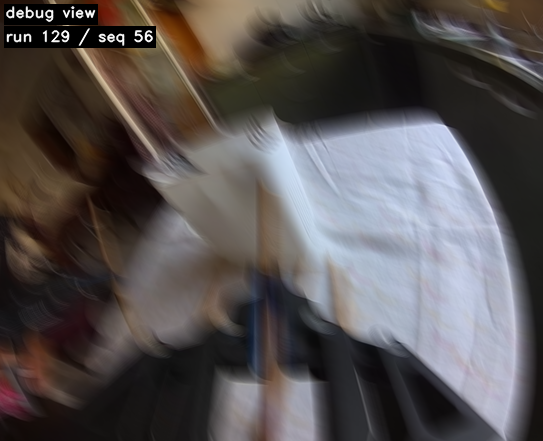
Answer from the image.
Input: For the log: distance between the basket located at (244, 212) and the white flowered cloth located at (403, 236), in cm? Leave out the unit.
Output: 17.3
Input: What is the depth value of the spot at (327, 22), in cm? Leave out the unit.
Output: 135.9
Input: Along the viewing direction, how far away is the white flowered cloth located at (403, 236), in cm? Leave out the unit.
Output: 23.5
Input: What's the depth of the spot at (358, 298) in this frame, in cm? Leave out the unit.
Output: 21.9
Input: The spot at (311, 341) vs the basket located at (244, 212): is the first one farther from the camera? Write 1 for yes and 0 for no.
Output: 0
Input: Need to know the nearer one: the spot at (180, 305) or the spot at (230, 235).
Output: spot at (230, 235)
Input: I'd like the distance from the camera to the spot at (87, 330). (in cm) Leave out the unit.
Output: 86.5
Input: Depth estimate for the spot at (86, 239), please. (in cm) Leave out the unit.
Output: 262.2
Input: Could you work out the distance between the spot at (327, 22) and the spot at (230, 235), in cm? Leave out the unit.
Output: 198.4
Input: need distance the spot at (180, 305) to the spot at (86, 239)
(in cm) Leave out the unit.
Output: 340.0
